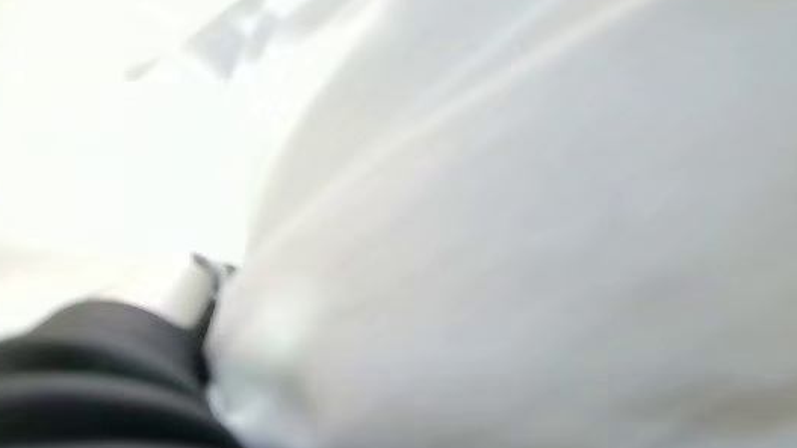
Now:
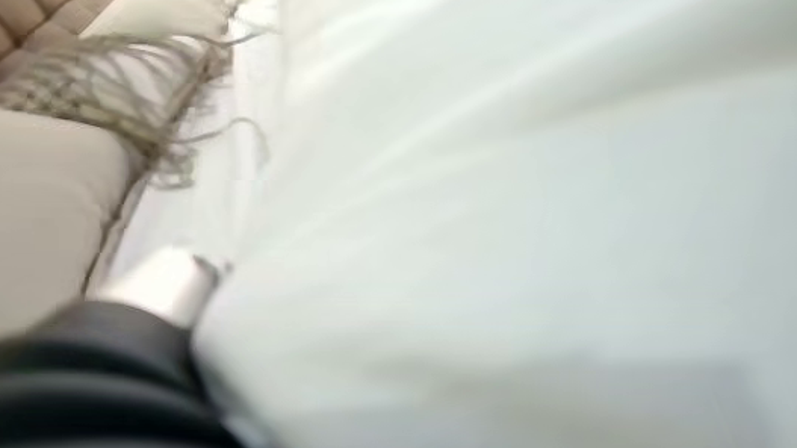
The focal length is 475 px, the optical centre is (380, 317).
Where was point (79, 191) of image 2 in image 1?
out of view
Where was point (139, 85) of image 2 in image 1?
out of view
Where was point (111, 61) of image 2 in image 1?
out of view
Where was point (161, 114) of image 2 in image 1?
out of view
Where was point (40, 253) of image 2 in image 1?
out of view
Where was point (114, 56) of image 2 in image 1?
out of view
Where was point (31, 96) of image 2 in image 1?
out of view
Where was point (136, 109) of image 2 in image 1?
out of view
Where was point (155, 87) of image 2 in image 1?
out of view
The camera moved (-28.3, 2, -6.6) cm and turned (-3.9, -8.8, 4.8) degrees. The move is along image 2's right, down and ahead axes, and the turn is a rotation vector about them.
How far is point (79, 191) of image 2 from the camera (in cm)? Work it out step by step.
Match in image 1: out of view, so can't triangulate
Depth by eye ≈ 69.3 cm
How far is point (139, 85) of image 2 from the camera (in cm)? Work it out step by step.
Match in image 1: out of view, so can't triangulate
Depth by eye ≈ 85.4 cm
